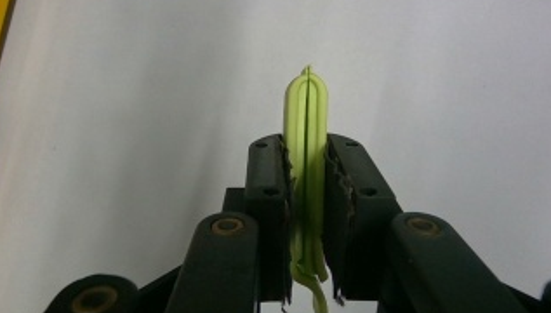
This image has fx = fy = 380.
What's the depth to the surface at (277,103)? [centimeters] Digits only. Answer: 21.2
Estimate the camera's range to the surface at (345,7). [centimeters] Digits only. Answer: 21.5
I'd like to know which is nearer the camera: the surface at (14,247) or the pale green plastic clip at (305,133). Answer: pale green plastic clip at (305,133)
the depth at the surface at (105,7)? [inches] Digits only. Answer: 8.6
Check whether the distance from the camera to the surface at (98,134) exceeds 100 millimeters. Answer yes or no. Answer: yes
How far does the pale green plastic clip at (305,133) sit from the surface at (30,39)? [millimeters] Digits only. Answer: 208
